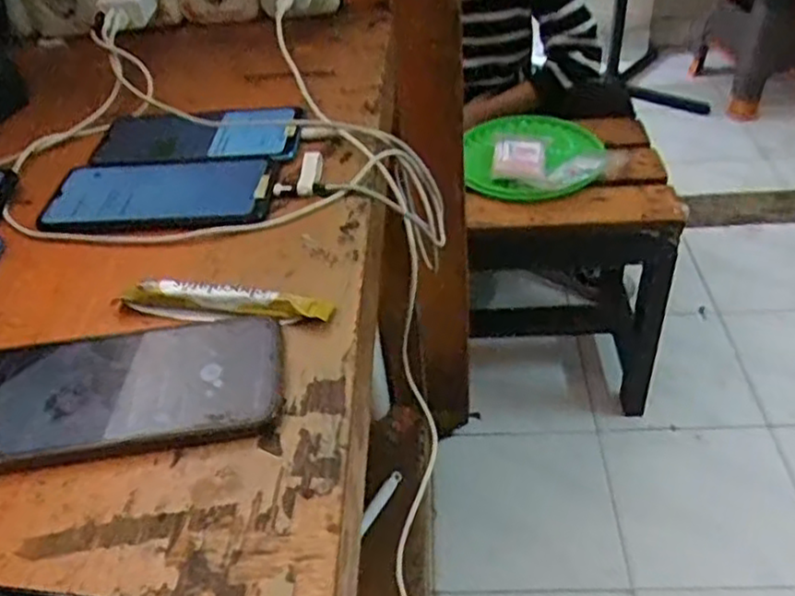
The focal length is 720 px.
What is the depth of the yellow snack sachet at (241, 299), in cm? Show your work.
Edge pixels: (124, 294), (333, 314)
Actual size across the line of sight ≈ 12.2 cm
Apparent size = √((333 - 124)² + (314 - 294)²) = 210 px
Distance = focal length · actual size / apparent size = 720 · 12.2 / 210 = 41.8 cm
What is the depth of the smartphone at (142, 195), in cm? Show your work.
Edge pixels: (47, 203), (270, 192)
Actual size across the line of sight ≈ 15.8 cm
Apparent size = √((270 - 47)² + (203 - 192)²) = 223 px
Distance = focal length · actual size / apparent size = 720 · 15.8 / 223 = 51.0 cm
